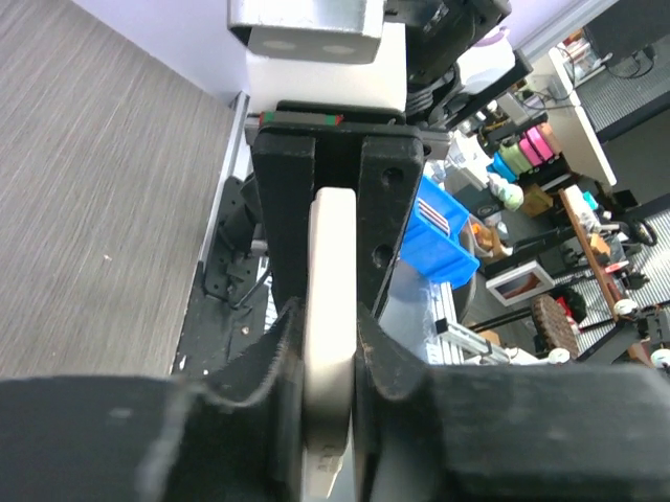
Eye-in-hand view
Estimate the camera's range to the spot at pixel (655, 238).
113.9 in
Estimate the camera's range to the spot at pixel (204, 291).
19.4 in
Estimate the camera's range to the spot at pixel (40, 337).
14.1 in
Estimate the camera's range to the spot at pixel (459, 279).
34.2 in
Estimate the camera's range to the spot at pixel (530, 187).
173.6 in
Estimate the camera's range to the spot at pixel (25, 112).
17.3 in
